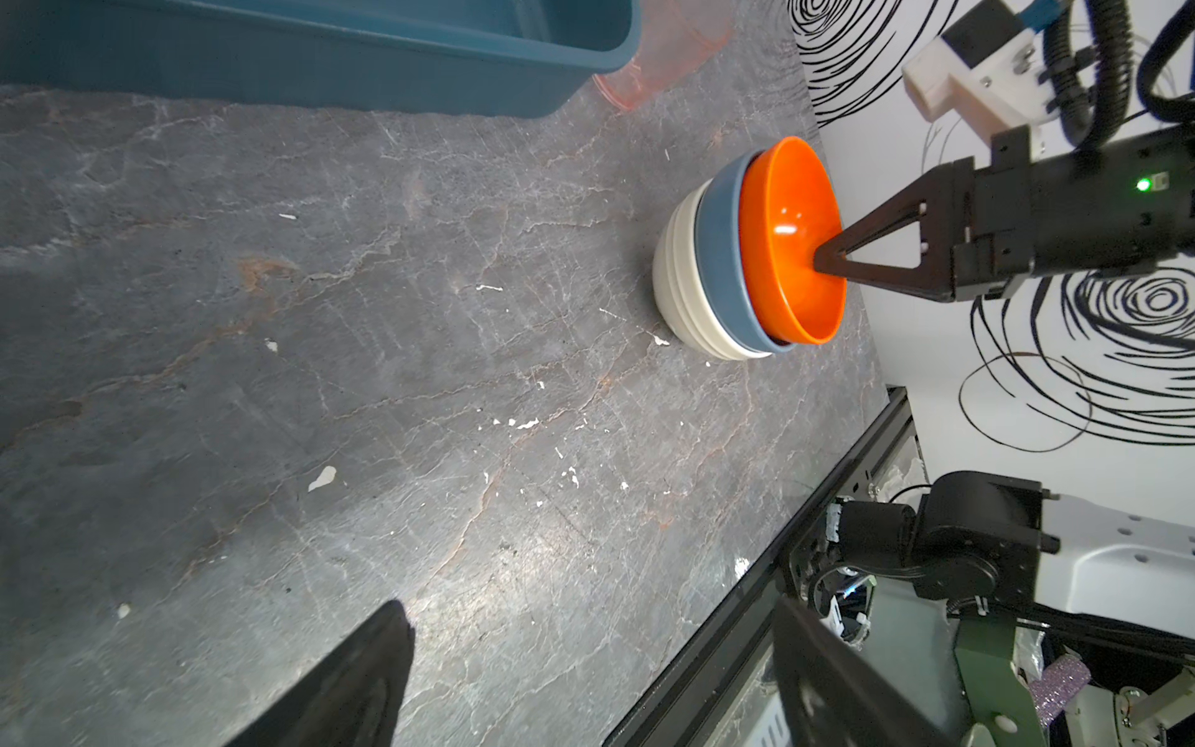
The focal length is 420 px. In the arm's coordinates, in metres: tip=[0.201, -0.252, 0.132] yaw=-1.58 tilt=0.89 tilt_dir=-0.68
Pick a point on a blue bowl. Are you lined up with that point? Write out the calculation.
Blue bowl: at (719, 260)
Spot straight below the gripper: (421, 542)
Gap right in the image ≈ 0.127 m
Gap up in the image ≈ 0.136 m
Image right, in the arm's axes = (cos(yaw), sin(yaw)) = (cos(-1.58), sin(-1.58)) = (-0.009, -1.000)
Image up, in the arm's axes = (-sin(yaw), cos(yaw)) = (1.000, -0.009)
Move = gap right * image right + gap up * image up = 0.127 * (-0.009, -1.000) + 0.136 * (1.000, -0.009) = (0.135, -0.128) m
Target = tip + move = (0.201, -0.252) + (0.135, -0.128) = (0.336, -0.380) m
Length of the move = sqrt(0.135^2 + (-0.128)^2) = 0.186 m
Lined up (within 0.02 m)? 0.186 >= 0.02, so no
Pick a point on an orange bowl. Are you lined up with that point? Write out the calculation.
Orange bowl: at (790, 221)
Spot straight below the gripper: (421, 542)
Gap right in the image ≈ 0.203 m
Gap up in the image ≈ 0.183 m
Image right, in the arm's axes = (cos(yaw), sin(yaw)) = (cos(-1.58), sin(-1.58)) = (-0.009, -1.000)
Image up, in the arm's axes = (-sin(yaw), cos(yaw)) = (1.000, -0.009)
Move = gap right * image right + gap up * image up = 0.203 * (-0.009, -1.000) + 0.183 * (1.000, -0.009) = (0.181, -0.205) m
Target = tip + move = (0.201, -0.252) + (0.181, -0.205) = (0.382, -0.457) m
Length of the move = sqrt(0.181^2 + (-0.205)^2) = 0.273 m
Lined up (within 0.02 m)? 0.273 >= 0.02, so no
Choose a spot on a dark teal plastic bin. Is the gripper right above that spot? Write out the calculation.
Dark teal plastic bin: at (412, 55)
Spot straight below the gripper: (421, 542)
Gap right in the image ≈ -0.033 m
Gap up in the image ≈ 0.175 m
Image right, in the arm's axes = (cos(yaw), sin(yaw)) = (cos(-1.58), sin(-1.58)) = (-0.009, -1.000)
Image up, in the arm's axes = (-sin(yaw), cos(yaw)) = (1.000, -0.009)
Move = gap right * image right + gap up * image up = -0.033 * (-0.009, -1.000) + 0.175 * (1.000, -0.009) = (0.175, 0.031) m
Target = tip + move = (0.201, -0.252) + (0.175, 0.031) = (0.376, -0.221) m
Length of the move = sqrt(0.175^2 + 0.031^2) = 0.178 m
Lined up (within 0.02 m)? 0.178 >= 0.02, so no
